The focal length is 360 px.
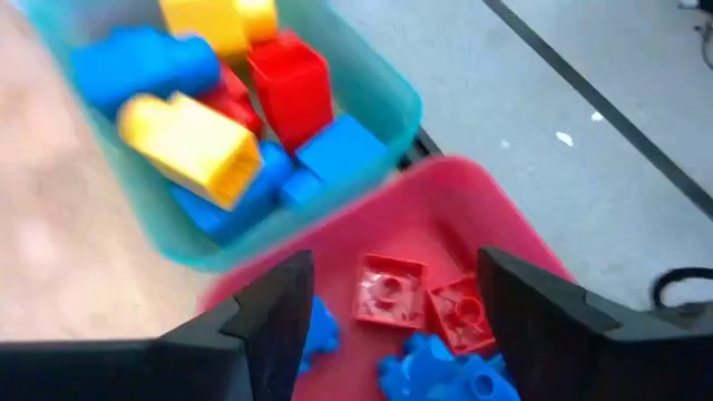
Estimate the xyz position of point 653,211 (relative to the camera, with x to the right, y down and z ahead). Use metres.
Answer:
(0.949, 0.027, 1.153)

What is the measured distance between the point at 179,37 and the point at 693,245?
4.854 ft

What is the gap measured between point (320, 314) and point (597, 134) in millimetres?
1434

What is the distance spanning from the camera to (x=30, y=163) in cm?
20.7

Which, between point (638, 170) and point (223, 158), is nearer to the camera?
point (223, 158)

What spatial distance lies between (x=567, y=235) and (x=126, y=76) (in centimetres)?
122.0

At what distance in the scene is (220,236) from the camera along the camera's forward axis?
0.17 m

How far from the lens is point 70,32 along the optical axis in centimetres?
18.4

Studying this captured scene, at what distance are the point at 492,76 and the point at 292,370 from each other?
4.795ft

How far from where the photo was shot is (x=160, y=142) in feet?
0.47

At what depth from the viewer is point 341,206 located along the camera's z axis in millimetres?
156

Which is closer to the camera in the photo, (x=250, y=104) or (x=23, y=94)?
(x=250, y=104)

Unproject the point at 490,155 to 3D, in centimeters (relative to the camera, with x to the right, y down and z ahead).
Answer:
(44.3, -15.9, 121.1)

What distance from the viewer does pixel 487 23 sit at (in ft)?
4.79

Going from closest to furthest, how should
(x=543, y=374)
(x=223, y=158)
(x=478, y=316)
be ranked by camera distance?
(x=543, y=374) → (x=223, y=158) → (x=478, y=316)

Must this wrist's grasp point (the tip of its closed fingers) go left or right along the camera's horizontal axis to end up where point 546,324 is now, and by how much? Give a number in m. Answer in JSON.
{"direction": "right", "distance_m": 0.026}

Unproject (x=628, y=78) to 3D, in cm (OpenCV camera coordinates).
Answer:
(103.5, -47.6, 137.1)

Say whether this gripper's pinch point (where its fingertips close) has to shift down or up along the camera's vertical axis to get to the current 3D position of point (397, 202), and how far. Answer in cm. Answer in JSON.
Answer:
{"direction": "up", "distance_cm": 1.9}

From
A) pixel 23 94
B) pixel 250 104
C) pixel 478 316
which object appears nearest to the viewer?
pixel 478 316

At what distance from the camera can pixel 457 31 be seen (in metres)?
1.43

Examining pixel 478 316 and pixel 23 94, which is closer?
pixel 478 316

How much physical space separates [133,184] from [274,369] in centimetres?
11.7

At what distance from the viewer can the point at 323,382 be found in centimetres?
16.9

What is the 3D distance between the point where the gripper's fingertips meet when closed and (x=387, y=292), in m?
0.08

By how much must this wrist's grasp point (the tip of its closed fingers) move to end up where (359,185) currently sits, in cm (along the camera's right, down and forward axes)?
(-1.0, -2.6, 4.8)

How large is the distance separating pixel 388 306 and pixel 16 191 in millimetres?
215

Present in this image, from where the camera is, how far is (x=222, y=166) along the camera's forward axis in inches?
5.74
